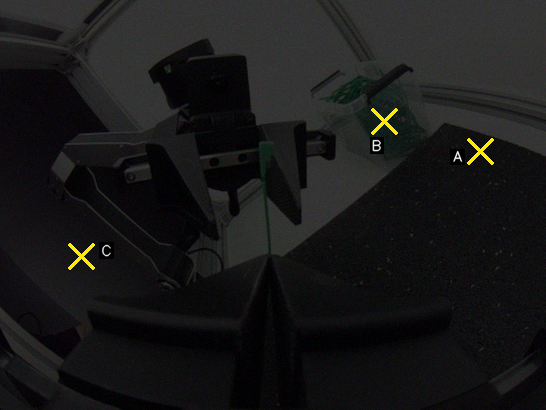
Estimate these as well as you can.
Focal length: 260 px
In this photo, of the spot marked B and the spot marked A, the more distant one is the spot marked B.
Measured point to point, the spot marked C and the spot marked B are 156.6 cm apart.
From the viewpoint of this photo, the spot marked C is 116.7 cm away.
